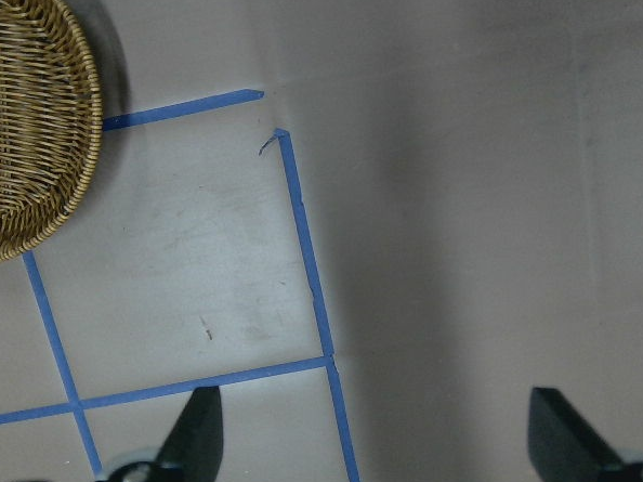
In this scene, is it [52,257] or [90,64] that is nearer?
[90,64]

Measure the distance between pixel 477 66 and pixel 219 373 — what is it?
13.30 inches

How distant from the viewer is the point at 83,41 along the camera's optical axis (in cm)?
35.6

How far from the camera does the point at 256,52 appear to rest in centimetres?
39.0

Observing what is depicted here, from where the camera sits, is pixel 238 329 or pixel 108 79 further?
pixel 238 329

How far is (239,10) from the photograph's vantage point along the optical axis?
0.382 m

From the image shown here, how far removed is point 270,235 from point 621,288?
30.4 cm

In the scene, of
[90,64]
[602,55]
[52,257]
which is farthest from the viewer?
[52,257]

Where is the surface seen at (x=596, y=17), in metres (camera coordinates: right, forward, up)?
(0.209, 0.376, 0.169)

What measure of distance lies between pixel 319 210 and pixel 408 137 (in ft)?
0.305

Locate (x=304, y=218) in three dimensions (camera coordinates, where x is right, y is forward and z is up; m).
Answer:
(-0.014, 0.420, 0.019)

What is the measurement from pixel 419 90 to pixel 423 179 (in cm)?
7.0

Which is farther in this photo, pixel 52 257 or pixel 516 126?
pixel 52 257

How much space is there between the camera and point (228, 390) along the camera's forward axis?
46.0cm

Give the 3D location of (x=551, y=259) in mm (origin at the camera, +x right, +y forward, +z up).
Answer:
(194, 424, -16)

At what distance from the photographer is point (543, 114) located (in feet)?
1.295

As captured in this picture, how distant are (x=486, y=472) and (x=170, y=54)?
461 millimetres

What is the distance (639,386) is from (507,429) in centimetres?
12.4

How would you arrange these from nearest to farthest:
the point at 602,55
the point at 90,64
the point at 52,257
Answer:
the point at 90,64, the point at 602,55, the point at 52,257

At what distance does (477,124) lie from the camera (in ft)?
1.306

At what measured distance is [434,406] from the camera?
459mm

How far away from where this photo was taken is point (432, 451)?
470 mm

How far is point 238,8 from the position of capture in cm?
38.2
